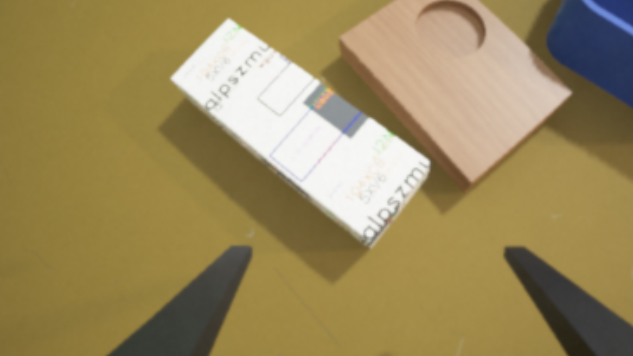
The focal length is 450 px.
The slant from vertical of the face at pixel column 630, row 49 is 0°.
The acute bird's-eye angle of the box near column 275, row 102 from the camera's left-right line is 40°.
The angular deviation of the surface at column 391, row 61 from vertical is 90°.
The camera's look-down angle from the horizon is 73°.
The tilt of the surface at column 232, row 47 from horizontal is 0°.
